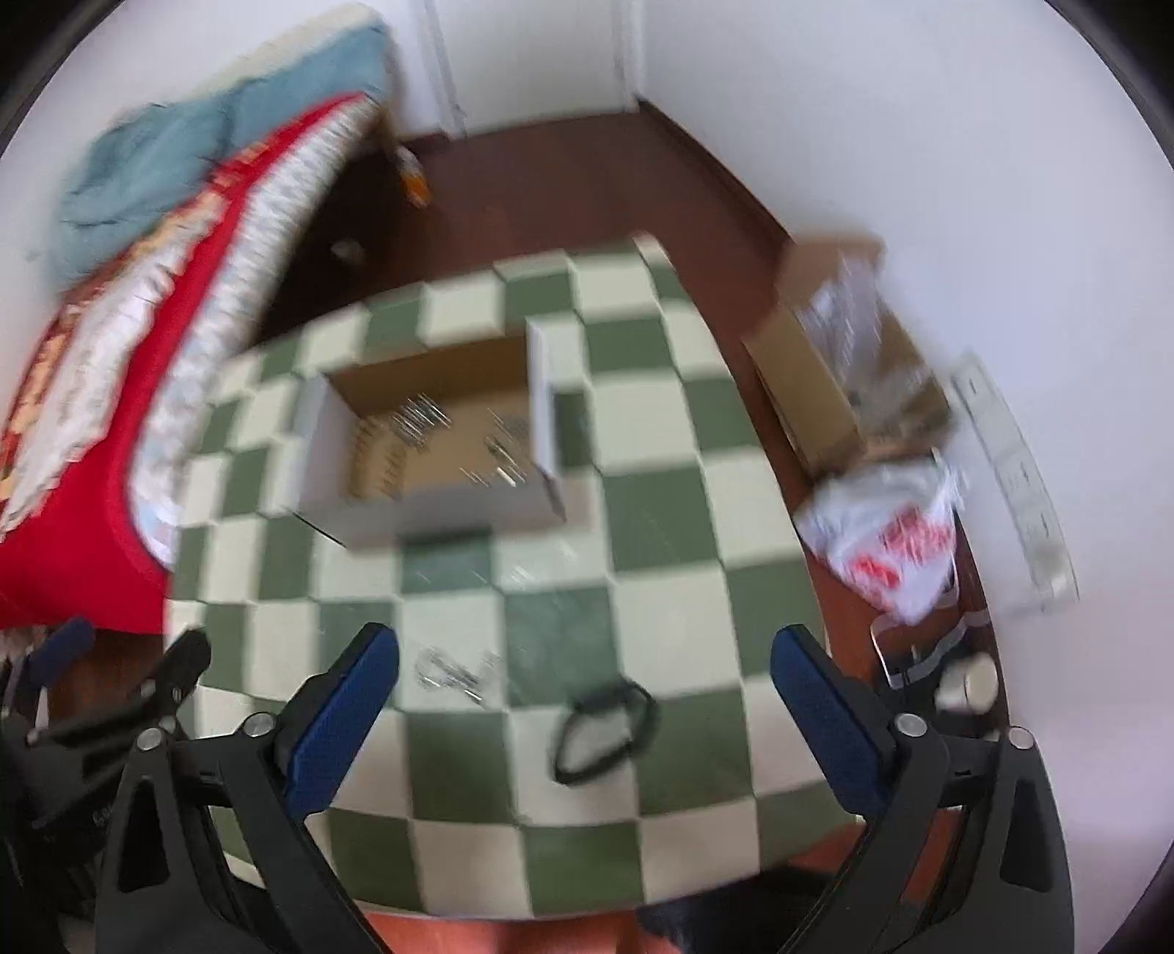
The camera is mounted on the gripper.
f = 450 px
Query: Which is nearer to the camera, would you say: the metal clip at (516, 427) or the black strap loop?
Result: the black strap loop
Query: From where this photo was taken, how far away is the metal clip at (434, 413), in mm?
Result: 350 mm
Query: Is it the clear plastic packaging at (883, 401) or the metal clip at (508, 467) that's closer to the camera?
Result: the metal clip
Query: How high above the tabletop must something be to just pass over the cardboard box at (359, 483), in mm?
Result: 72 mm
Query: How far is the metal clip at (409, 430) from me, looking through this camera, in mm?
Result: 348 mm
